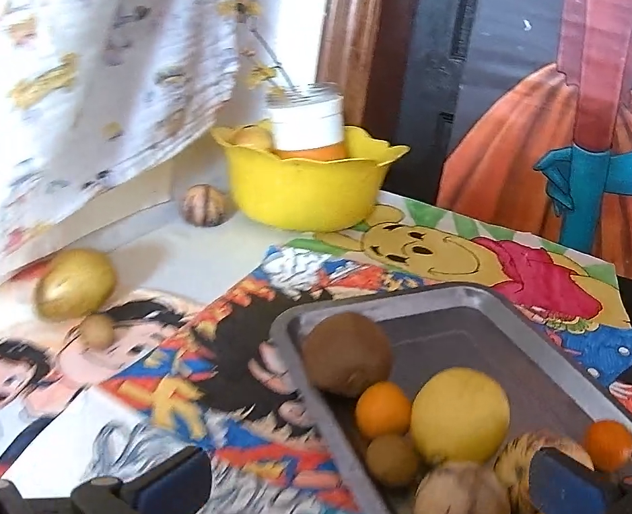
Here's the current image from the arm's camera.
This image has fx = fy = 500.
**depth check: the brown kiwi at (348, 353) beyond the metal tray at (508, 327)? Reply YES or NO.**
NO

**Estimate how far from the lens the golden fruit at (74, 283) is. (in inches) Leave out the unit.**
13.4

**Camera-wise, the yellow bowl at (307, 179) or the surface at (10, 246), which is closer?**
surface at (10, 246)

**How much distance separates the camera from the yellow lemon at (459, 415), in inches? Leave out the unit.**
9.5

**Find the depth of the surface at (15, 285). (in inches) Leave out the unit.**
14.3

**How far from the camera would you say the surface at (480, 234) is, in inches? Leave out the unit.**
24.5

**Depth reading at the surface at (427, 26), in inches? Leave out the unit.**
31.2

